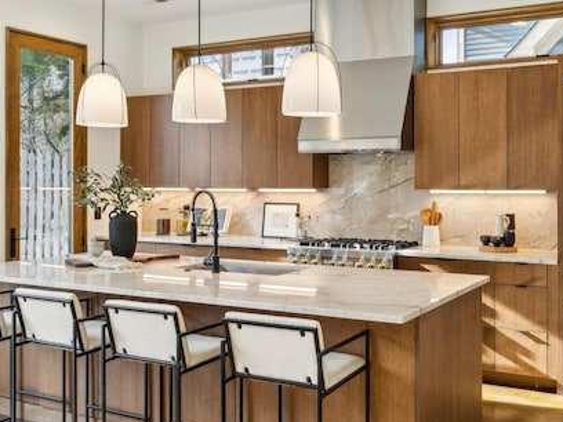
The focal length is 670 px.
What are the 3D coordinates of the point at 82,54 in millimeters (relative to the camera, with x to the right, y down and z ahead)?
(-1831, -1448, 6270)

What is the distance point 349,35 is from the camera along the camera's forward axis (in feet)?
17.6

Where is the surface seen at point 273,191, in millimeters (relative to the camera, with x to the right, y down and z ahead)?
(-67, -187, 6200)

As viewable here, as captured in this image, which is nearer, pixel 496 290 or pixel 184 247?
pixel 496 290

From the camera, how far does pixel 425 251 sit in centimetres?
476

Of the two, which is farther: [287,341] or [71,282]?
[71,282]

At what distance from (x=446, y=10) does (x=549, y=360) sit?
9.19 ft

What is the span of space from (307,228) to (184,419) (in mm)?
2791

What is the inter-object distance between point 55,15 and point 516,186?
4.21 m

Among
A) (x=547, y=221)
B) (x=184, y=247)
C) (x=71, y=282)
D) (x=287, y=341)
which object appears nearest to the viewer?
(x=287, y=341)

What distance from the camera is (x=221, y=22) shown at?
6420 millimetres

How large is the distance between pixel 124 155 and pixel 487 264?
3810mm

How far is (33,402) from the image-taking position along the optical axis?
4.02 m

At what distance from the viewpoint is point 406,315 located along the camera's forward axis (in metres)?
2.49

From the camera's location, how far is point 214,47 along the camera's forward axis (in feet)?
21.3

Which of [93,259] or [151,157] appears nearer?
[93,259]

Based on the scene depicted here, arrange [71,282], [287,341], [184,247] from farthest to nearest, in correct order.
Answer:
1. [184,247]
2. [71,282]
3. [287,341]

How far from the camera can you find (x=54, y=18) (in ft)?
19.6

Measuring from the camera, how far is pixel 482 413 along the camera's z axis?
149 inches

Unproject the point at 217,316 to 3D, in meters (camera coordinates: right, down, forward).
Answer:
(-0.31, 0.52, 3.38)

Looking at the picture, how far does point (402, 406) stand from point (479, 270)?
200 cm

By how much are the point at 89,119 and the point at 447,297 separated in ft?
7.69

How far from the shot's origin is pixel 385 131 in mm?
4967
